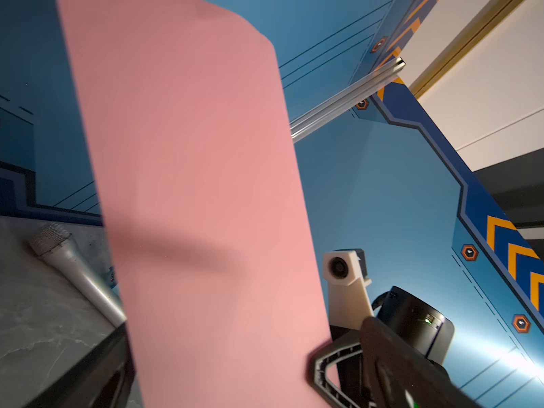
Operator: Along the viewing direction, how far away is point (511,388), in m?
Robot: I'd say 0.621m.
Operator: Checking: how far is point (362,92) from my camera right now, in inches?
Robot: About 28.5in from the camera.
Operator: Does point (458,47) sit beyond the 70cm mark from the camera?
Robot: yep
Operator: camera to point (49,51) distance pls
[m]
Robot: It's 0.191m away.
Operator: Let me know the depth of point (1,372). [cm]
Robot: That's 21.8cm.
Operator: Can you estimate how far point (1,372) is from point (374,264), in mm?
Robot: Looks like 717mm.
